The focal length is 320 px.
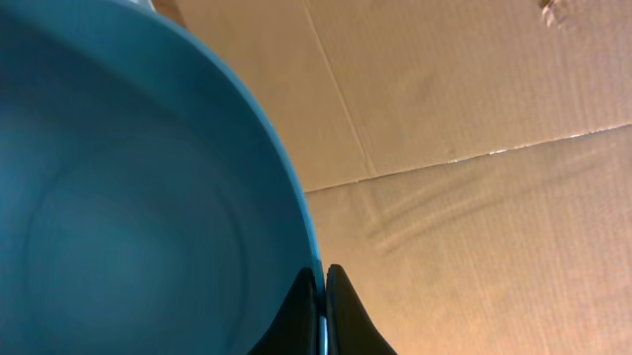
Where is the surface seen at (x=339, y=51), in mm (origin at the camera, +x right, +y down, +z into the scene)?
(28, -132, 341)

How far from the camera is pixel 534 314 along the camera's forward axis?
0.370 metres

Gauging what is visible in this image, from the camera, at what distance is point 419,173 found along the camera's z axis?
0.361m

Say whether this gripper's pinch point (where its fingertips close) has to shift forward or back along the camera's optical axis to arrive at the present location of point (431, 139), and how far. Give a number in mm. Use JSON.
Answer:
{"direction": "forward", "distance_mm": 244}

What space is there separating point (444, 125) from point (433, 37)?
0.281 ft

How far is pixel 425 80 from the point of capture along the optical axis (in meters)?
0.315

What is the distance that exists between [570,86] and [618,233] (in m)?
0.151

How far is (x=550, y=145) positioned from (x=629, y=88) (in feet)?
0.217

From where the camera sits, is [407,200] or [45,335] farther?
[407,200]

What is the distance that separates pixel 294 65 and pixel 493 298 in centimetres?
36.6

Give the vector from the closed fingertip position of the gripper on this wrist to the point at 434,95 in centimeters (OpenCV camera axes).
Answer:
(12.2, -11.5, 22.3)

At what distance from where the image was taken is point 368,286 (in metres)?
0.467

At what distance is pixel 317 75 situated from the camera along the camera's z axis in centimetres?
36.4

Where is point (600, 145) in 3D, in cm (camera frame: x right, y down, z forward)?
(25.2, -2.7, 27.8)

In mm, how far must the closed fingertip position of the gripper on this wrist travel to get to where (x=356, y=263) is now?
380

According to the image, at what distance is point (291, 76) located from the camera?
378mm

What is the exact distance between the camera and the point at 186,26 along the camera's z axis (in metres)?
0.416

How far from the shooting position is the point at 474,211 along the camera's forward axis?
351mm

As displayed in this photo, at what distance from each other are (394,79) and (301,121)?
125 mm

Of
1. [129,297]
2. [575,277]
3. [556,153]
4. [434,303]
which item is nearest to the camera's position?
[129,297]

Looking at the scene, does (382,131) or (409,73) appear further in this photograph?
(382,131)

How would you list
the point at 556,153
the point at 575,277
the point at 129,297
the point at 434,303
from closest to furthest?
the point at 129,297
the point at 556,153
the point at 575,277
the point at 434,303

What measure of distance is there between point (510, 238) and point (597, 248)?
0.244ft

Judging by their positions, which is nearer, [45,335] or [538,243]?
[45,335]

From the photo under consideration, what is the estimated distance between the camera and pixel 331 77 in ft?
1.169

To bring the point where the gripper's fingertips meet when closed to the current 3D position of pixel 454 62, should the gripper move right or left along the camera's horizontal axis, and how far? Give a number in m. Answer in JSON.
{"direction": "right", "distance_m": 0.132}

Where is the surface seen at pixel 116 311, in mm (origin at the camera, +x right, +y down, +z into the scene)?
(-100, 69, 161)
